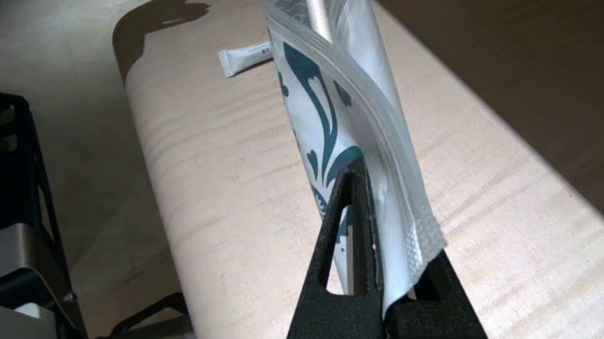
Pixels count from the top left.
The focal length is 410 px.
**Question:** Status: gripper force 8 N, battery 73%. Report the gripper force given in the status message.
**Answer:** The gripper force is 8 N.

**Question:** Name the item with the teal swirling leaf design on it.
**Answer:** A white plastic pouch

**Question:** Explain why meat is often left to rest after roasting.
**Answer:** Resting lets the juices settle back through the meat, so less runs out when it is carved.

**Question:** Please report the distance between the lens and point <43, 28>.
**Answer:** around 2.114 meters

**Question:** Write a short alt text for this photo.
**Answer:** A black gripper holds a white pouch with a teal floral pattern above a pale surface.

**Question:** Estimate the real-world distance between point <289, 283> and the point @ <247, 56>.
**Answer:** around 0.171 meters

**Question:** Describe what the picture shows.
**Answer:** A black gripper is pinching a patterned white pouch over a light beige surface, with a small white packet or tube lying further back and a dark floor beyond.

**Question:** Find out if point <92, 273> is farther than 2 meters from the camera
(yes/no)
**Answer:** no

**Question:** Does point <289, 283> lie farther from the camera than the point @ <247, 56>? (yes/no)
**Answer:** no

